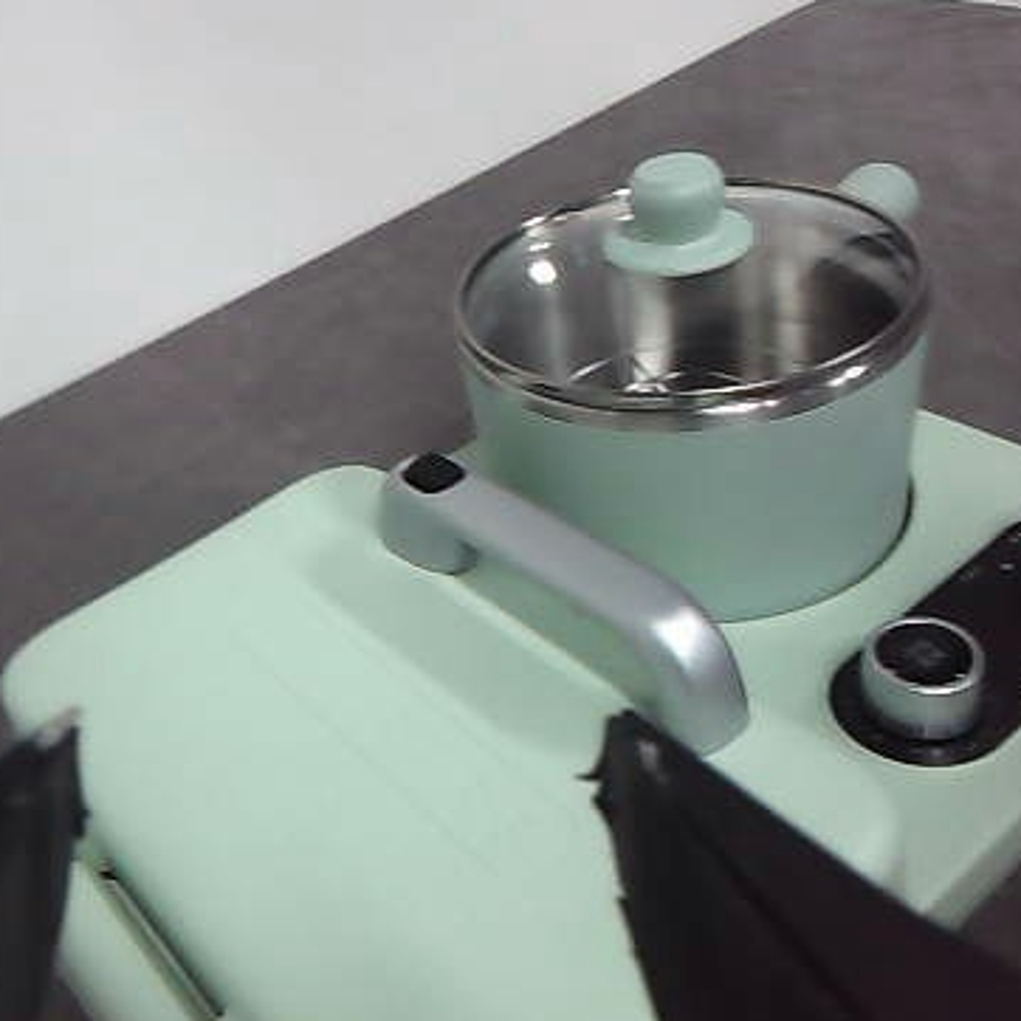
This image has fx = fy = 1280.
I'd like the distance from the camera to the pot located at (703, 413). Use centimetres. 38.8 centimetres
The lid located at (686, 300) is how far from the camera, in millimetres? 440 millimetres
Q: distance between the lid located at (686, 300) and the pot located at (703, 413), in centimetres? 6.6 centimetres
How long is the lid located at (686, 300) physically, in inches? 6.0 inches
